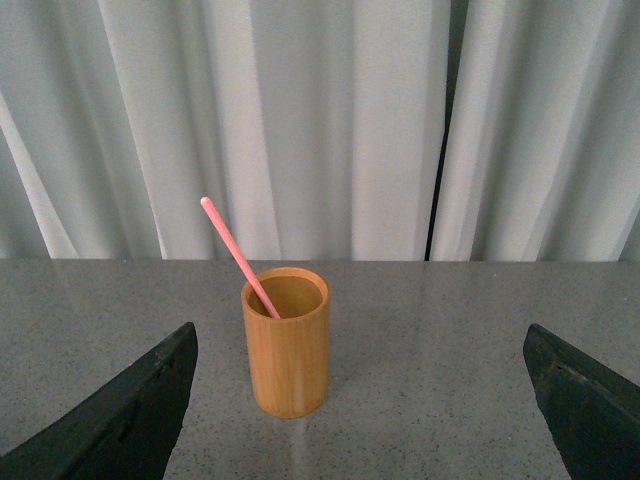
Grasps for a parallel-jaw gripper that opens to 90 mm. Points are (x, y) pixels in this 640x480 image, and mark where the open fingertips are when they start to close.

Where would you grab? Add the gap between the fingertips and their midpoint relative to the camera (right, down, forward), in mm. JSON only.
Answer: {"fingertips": [[192, 238], [277, 232]], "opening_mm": 70, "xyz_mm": [-71, -8, 333]}

